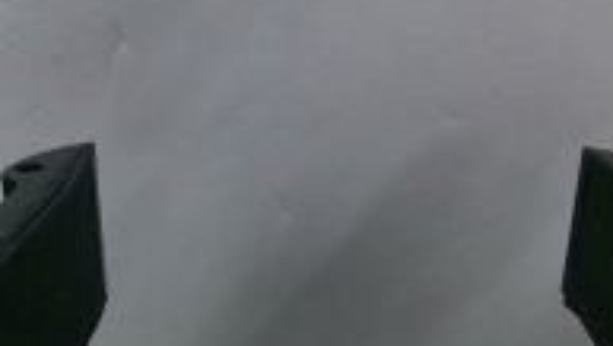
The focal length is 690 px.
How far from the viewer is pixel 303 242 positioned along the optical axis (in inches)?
5.50

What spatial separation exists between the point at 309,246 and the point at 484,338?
0.133 feet

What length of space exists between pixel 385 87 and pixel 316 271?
40mm

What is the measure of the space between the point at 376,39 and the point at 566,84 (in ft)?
0.12

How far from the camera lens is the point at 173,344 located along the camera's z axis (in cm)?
14.7

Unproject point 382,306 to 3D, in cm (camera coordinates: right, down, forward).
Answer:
(1.5, 2.7, 14.3)

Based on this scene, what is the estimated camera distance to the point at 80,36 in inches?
5.14

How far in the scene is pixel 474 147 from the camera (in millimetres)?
133

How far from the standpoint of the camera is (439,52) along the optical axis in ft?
0.42

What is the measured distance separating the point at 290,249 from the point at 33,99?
0.06 meters

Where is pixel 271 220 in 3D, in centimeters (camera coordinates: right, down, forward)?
(-0.7, 1.0, 13.9)

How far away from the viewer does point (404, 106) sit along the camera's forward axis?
132mm

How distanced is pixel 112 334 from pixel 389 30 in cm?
8.6

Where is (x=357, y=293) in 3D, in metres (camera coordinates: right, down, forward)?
(0.010, 0.025, 0.142)

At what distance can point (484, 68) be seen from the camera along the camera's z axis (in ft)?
0.42

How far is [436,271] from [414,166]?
0.02m

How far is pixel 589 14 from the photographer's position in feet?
0.41

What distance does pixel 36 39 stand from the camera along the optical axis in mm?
131
